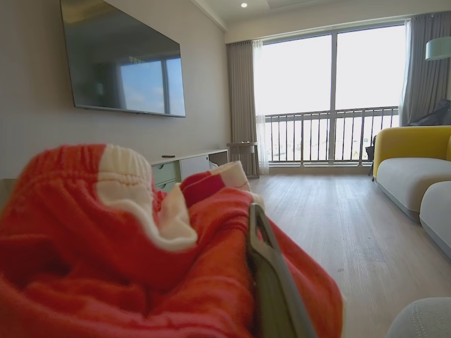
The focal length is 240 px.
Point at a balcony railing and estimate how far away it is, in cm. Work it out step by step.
Location: (324, 138)
Opposite edges: (330, 111), (334, 164)
Size in the image = sqrt((334 - 330)**2 + (164 - 111)**2) = 53 px
Real size ~ 79.5 cm
Depth = focal length * real size / size in the image = 240 * 79.5 / 53 = 360.0 cm
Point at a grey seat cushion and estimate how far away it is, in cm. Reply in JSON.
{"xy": [440, 322], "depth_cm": 38.2}
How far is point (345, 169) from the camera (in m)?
3.468
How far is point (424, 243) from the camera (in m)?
1.346
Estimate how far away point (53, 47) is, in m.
1.406
